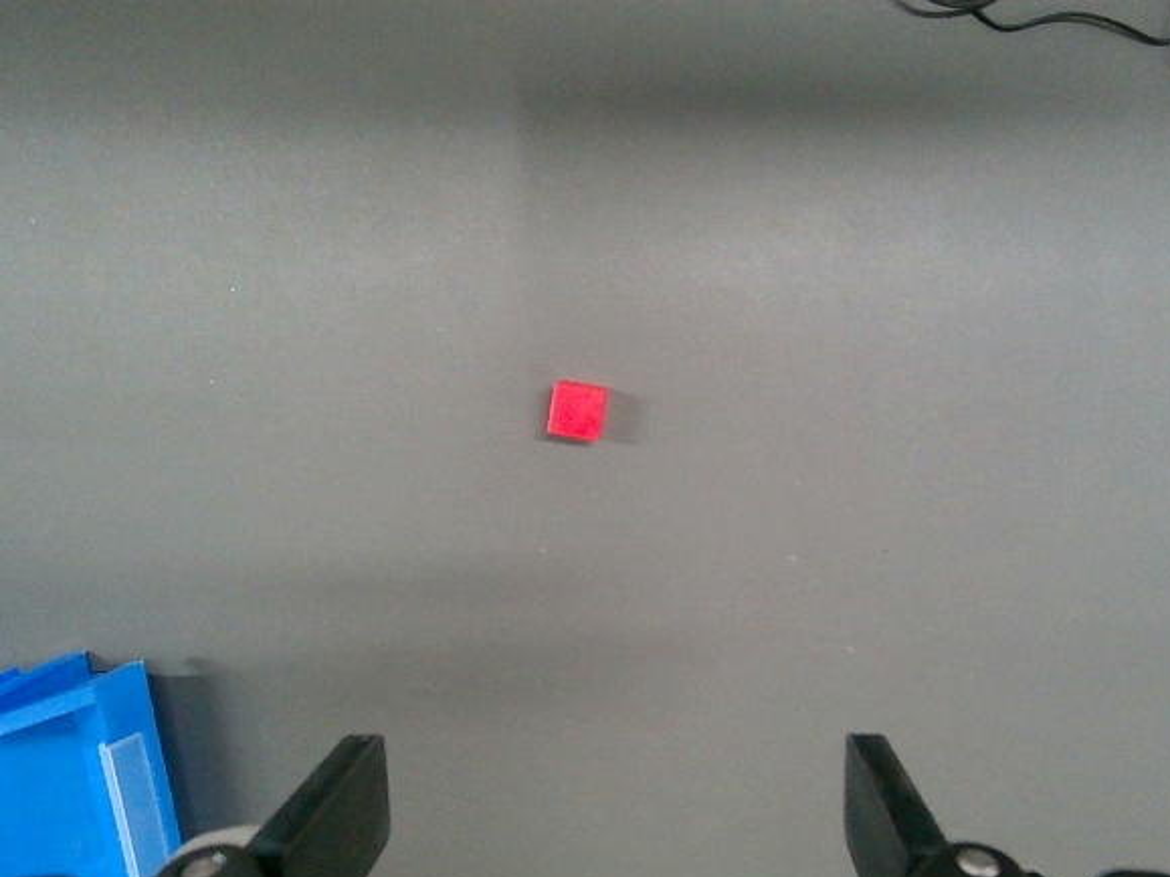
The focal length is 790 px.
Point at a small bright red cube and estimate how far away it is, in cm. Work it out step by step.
Pixel: (576, 413)
Opposite edges: (550, 406), (602, 415)
Apparent span = √((602 - 550)² + (415 - 406)²) = 53 px
Physical span ≈ 3.8 cm
Distance = focal length · physical span / apparent span = 790 · 3.8 / 53 = 56.6 cm
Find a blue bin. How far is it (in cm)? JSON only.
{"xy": [87, 809], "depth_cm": 60.7}
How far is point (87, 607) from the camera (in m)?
0.61
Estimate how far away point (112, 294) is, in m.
0.57
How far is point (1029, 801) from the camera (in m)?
0.62
